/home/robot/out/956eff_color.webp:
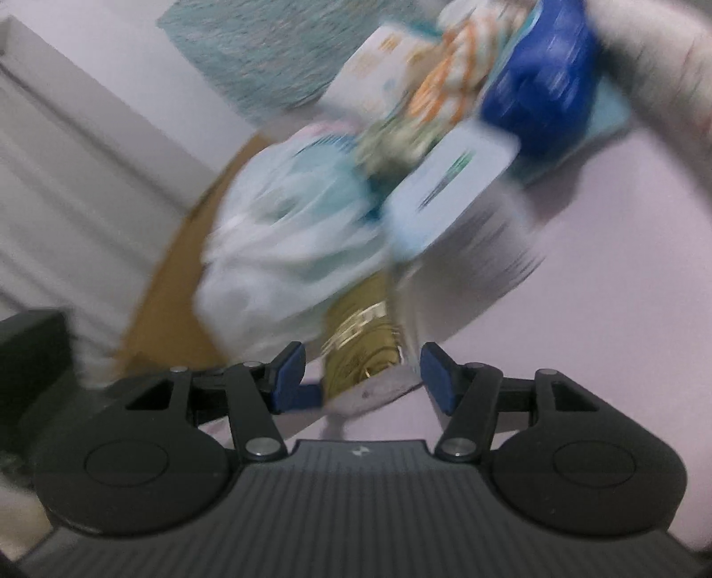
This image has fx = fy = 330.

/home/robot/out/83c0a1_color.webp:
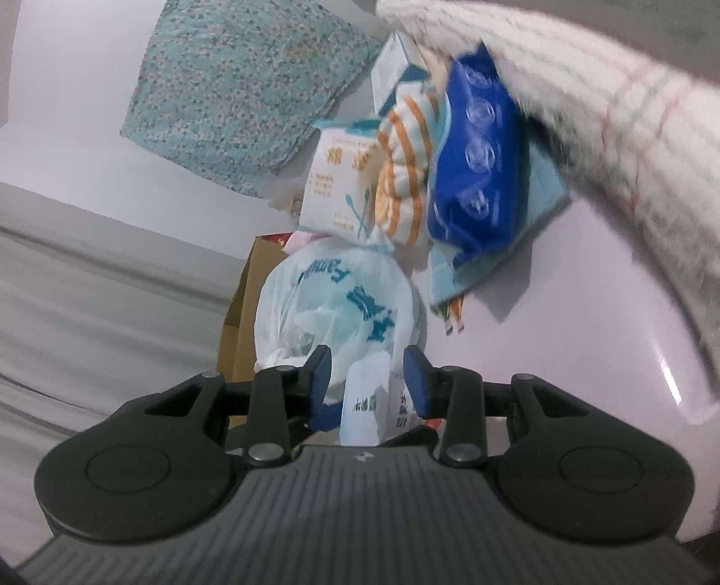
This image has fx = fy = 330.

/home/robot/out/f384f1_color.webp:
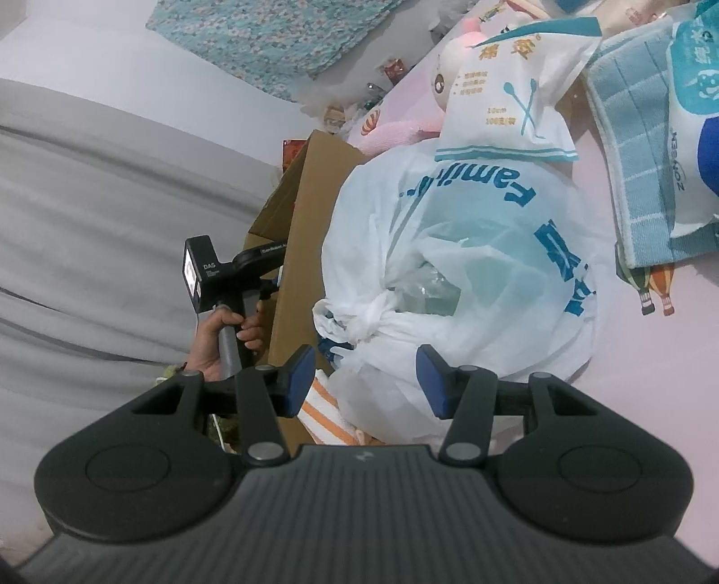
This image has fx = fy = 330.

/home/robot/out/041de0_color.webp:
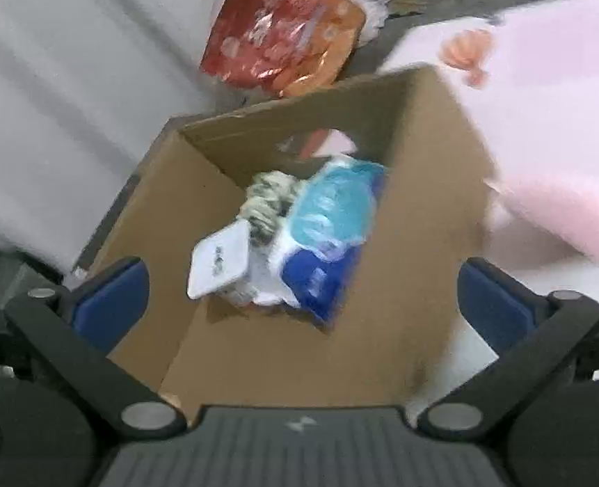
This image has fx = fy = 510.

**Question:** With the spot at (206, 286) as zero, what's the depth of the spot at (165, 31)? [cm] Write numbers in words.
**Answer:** One hundred sixteen centimetres

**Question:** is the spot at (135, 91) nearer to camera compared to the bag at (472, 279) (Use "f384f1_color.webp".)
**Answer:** No

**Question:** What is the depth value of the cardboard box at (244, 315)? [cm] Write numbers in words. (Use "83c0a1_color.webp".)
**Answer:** Forty-five centimetres

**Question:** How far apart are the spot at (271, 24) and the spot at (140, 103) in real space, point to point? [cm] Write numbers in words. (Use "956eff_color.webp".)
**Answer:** Eighty-five centimetres

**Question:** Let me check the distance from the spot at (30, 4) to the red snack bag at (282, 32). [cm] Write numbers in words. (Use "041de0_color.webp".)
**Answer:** Seventy-eight centimetres

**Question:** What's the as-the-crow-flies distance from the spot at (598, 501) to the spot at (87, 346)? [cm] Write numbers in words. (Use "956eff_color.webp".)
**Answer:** One hundred sixty-nine centimetres

